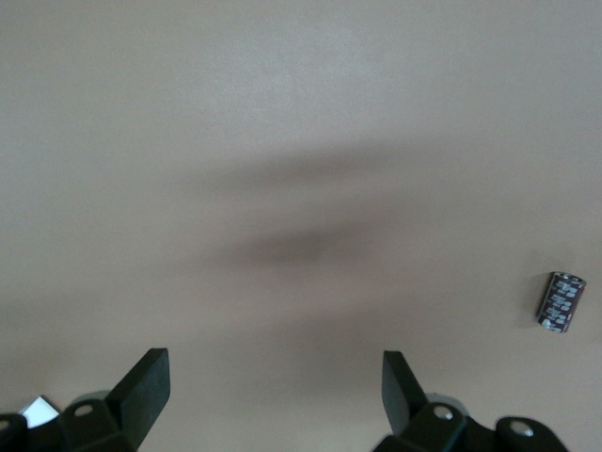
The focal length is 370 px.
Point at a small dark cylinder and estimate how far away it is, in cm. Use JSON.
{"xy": [562, 302], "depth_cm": 39.2}
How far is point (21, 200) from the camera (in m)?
0.385
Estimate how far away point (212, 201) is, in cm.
38.5
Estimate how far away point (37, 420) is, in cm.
43.9
